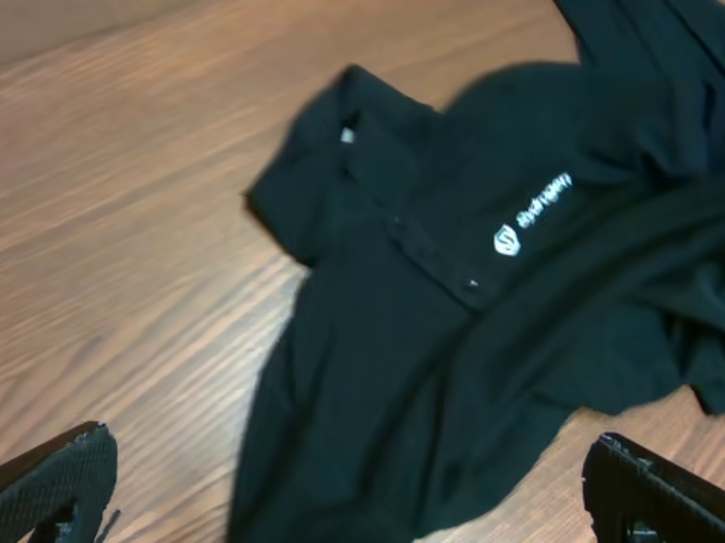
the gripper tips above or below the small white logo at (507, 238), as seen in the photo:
below
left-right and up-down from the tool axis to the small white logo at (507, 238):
12.2 centimeters to the right, 7.5 centimeters down
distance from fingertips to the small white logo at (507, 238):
33.0 centimeters
